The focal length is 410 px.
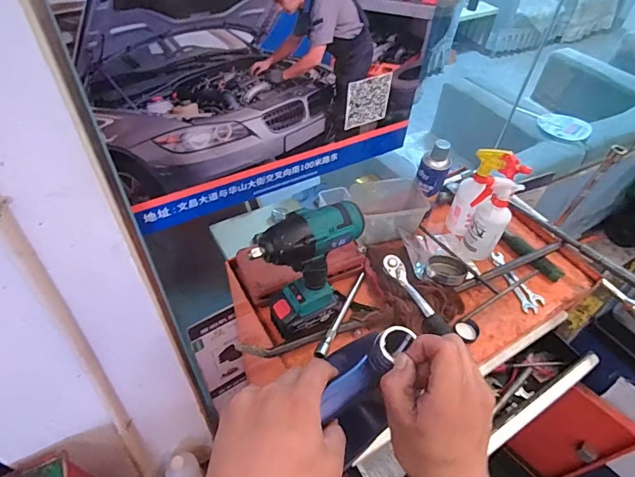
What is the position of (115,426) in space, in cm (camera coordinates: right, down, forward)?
(-47.3, 44.0, 96.3)

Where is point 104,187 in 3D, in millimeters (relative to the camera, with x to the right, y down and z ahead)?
(-305, -74, 589)

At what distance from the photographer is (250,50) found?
615 mm

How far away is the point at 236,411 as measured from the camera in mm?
338

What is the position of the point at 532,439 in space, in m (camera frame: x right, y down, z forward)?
(0.639, 0.599, 1.223)

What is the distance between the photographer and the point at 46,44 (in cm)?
44.5

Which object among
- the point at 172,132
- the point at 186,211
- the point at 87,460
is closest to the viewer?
the point at 172,132

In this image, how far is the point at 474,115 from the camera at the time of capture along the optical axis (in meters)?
1.94

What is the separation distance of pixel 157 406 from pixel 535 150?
1.61m

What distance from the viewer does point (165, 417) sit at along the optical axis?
1050 millimetres

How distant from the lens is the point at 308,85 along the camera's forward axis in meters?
0.71

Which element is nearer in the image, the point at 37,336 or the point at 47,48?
the point at 47,48

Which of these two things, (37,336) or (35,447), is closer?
(37,336)

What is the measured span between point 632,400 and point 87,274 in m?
1.16

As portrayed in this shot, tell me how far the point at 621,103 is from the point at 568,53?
1.251 feet

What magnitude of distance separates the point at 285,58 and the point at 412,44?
0.855 ft

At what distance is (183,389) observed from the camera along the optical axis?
1.05 meters

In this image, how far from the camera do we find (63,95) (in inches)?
18.97

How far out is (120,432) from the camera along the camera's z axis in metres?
0.98

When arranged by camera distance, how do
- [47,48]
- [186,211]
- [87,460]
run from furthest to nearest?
[87,460]
[186,211]
[47,48]

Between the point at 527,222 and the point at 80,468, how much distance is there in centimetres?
119.9

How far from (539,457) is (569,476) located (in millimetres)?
82
